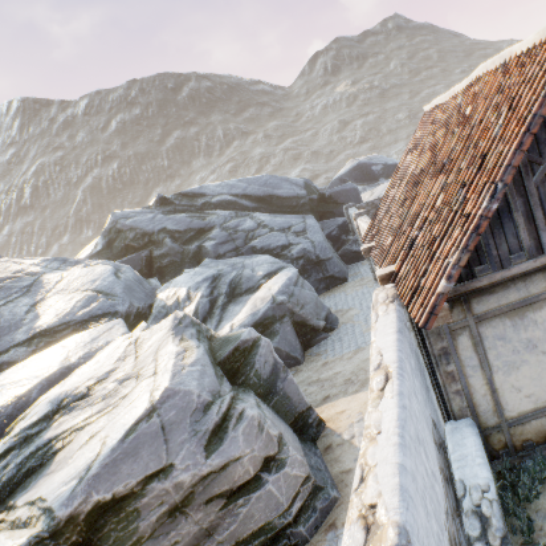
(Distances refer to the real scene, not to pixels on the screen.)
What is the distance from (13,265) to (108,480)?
14980mm

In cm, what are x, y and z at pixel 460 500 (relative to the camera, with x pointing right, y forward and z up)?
(232, 516, -278)

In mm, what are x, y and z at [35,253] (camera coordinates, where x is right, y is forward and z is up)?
(-41657, 81389, 3829)

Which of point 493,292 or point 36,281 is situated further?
point 36,281

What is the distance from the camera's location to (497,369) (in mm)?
6094

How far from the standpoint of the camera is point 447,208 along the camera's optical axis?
604 centimetres

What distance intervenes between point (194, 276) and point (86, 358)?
7.22 metres

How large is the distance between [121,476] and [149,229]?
1794 centimetres

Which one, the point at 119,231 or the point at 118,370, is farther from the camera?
the point at 119,231

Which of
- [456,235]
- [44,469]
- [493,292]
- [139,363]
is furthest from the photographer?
[139,363]

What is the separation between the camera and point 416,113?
71.8 metres

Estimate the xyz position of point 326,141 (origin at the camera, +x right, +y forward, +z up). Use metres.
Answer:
(10.09, 75.73, 24.35)

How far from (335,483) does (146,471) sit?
11.3 ft

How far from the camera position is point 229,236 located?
2187cm

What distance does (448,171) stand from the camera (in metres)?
6.78

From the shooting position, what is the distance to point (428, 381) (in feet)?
22.3

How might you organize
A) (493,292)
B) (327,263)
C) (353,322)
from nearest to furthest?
(493,292) → (353,322) → (327,263)

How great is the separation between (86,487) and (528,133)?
22.6 feet

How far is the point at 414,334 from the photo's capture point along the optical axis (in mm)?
6796

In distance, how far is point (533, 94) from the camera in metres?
4.75

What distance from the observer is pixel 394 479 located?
2.95m

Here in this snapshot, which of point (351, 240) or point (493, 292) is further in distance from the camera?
point (351, 240)

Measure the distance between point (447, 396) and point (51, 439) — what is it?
6.32 metres
